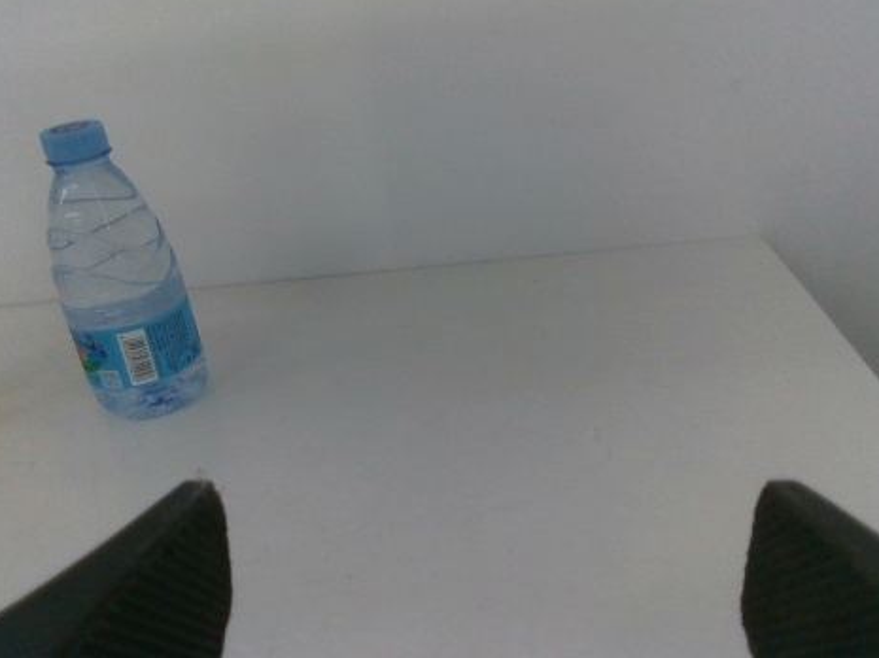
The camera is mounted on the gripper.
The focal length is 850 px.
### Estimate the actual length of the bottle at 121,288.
My estimate is 7 in.

